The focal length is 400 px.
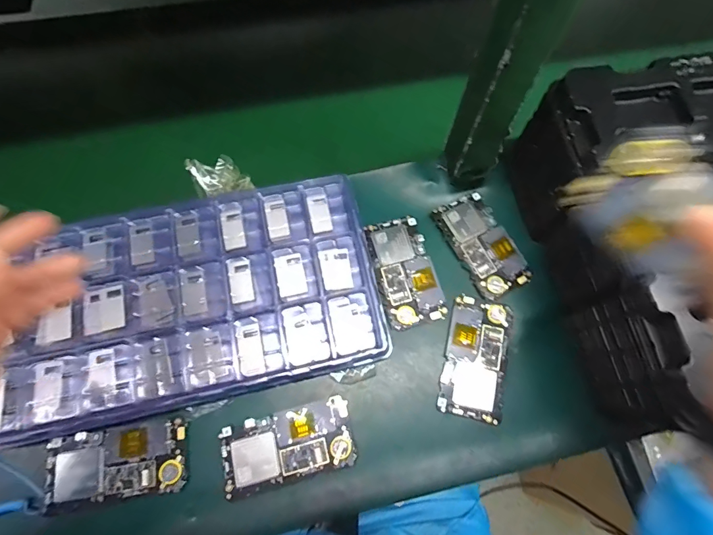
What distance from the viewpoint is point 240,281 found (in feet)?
1.386

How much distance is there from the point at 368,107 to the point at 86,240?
0.395m

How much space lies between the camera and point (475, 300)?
44.1 cm

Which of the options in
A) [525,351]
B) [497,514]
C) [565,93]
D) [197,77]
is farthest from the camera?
[497,514]

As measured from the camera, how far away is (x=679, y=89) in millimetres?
368

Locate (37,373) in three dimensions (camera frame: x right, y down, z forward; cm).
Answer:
(-29.6, 9.8, 39.0)

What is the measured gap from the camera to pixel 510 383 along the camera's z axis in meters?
0.416

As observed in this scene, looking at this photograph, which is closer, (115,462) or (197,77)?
(115,462)

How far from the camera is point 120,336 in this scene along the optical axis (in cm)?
40.2

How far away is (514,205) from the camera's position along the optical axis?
1.591 ft

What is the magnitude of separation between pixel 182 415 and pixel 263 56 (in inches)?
23.55

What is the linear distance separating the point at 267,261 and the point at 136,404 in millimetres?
182

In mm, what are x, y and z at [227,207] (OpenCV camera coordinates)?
(-139, -65, 446)

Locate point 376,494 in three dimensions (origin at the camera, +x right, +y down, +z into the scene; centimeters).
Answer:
(2.1, 21.9, 38.6)

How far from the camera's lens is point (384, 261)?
0.453 meters

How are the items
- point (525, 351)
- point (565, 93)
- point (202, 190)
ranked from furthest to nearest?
1. point (202, 190)
2. point (525, 351)
3. point (565, 93)

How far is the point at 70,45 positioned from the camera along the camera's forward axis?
0.594 meters

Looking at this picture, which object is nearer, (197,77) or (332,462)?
(332,462)

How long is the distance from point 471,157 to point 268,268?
0.248 metres

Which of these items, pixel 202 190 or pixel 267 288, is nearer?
pixel 267 288

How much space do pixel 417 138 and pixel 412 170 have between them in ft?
0.516

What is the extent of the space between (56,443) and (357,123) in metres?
0.519

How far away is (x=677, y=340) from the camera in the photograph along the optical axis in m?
0.296
